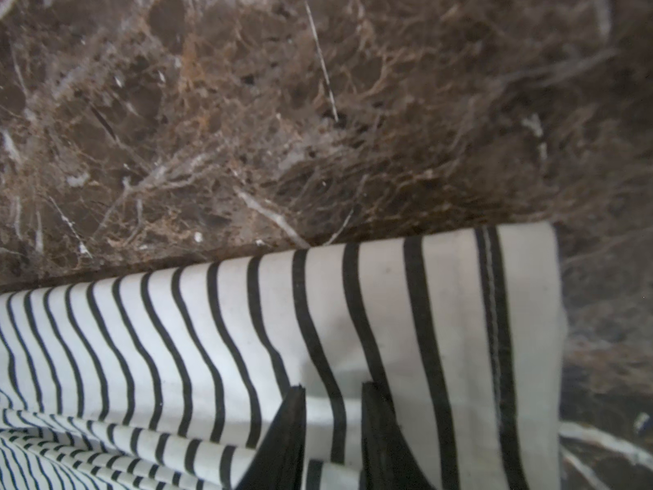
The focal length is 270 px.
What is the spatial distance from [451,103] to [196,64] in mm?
84

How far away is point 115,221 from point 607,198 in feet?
0.576

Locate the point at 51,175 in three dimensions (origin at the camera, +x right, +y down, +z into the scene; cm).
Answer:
(-13.0, -3.1, 13.4)

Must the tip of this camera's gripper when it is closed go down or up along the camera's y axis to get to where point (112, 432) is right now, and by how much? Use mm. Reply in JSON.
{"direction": "down", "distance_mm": 43}

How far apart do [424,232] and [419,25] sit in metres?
0.052

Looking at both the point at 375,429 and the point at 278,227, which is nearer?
the point at 375,429

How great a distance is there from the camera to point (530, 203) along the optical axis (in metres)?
0.072

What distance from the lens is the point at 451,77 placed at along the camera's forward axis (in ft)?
0.233

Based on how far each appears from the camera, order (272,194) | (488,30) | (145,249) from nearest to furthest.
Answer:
(488,30), (272,194), (145,249)

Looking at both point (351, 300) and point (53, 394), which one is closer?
point (351, 300)

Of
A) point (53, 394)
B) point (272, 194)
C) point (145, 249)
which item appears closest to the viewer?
point (272, 194)

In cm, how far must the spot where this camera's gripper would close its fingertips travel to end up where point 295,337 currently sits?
2.3

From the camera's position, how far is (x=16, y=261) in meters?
0.162

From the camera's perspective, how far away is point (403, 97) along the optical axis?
0.249 feet

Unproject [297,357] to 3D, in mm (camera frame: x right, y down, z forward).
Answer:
(-10, 38, 99)

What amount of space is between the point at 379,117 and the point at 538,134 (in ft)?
0.133

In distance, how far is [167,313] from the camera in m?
0.117

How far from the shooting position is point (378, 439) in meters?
0.069

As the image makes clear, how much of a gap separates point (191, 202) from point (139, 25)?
0.195ft

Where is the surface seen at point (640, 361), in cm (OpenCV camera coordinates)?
(8.5, 2.9, 7.2)

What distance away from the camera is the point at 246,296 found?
0.329 ft

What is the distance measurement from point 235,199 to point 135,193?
0.165 feet

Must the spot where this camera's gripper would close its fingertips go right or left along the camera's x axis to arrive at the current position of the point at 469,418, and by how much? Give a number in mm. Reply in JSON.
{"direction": "right", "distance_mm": 42}

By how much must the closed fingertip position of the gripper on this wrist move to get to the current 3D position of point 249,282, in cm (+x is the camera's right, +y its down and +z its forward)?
(-2.9, -3.7, 0.5)

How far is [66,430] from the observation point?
17.1 cm

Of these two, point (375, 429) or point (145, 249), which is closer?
point (375, 429)

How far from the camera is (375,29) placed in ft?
0.243
